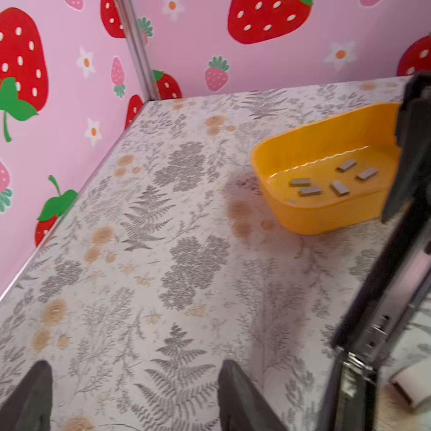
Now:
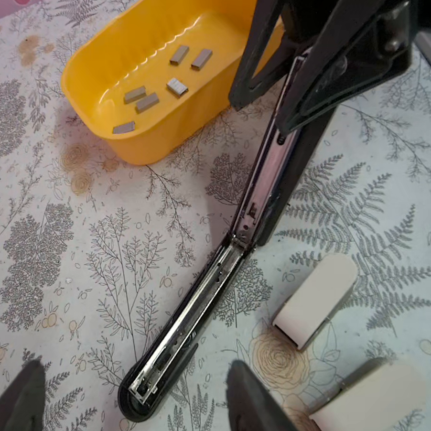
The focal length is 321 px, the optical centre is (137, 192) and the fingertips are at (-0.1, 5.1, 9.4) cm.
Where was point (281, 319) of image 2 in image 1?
[399, 377]
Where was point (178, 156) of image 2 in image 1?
[329, 238]
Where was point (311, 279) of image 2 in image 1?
out of view
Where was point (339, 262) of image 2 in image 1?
out of view
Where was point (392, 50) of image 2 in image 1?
out of view
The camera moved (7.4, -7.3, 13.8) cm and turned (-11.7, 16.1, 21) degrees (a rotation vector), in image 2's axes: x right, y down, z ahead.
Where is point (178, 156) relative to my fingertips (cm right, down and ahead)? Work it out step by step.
Same point in image 1: (329, 238)
Lens distortion: small
Corrected for the turn = (329, 238) rotated by (11.7, -16.1, -21) degrees = (216, 123)
Shift in x = 216 - 178 = 38 px
Pixels from centre = 216 - 137 = 79 px
Depth = (focal length · move right - pixels from centre · move ahead) / shift = (321 · 7.4 - 79 · 13.8) / 38 = (2375.4 - 1090.2) / 38 = 1285.2 / 38 = 33.8 cm
Right of the camera ≈ 4.3 cm
Down from the camera ≈ -3.5 cm
From the fingertips = (right, down, depth) - fingertips = (4.3, -3.5, 33.8) - (-0.1, 5.1, 9.4) = (4.4, -8.6, 24.4) cm
Would the fingertips close on that exact spot? no
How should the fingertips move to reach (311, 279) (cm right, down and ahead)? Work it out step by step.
Same point in image 1: out of view, so can't triangulate
Estimated depth ≈ 21.7 cm
Right of the camera ≈ 11.8 cm
Down from the camera ≈ 5.5 cm
From the fingertips = (right, down, depth) - fingertips = (11.8, 5.5, 21.7) - (-0.1, 5.1, 9.4) = (11.9, 0.4, 12.3) cm
Would the fingertips close on that exact spot? no
